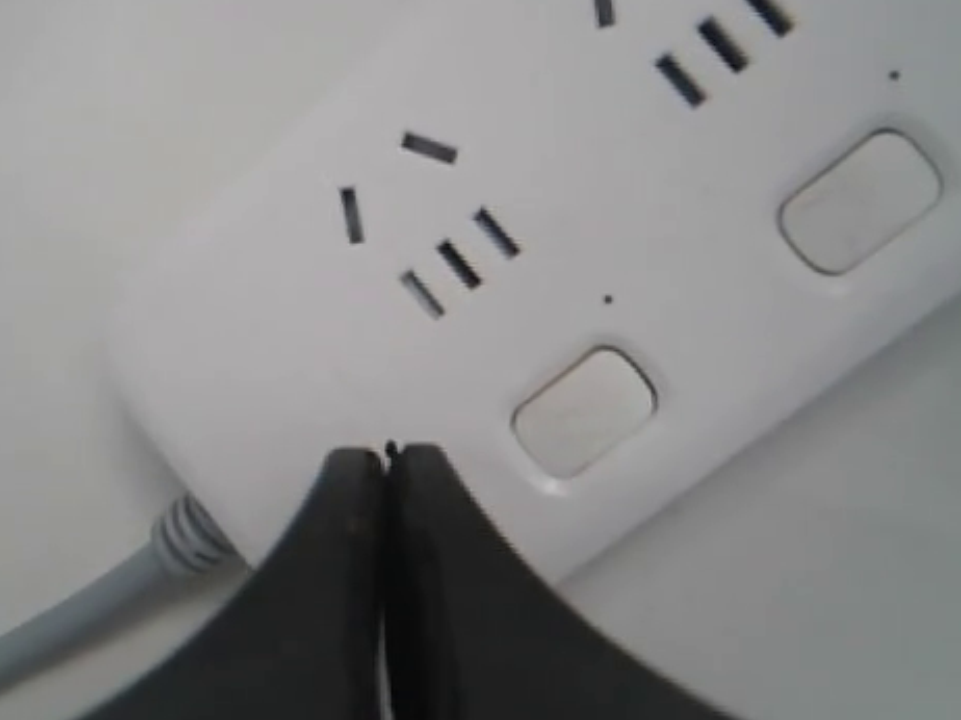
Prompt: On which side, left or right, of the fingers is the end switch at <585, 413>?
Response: Right, that's it.

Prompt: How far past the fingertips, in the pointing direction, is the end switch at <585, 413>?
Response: 13 millimetres from the fingertips.

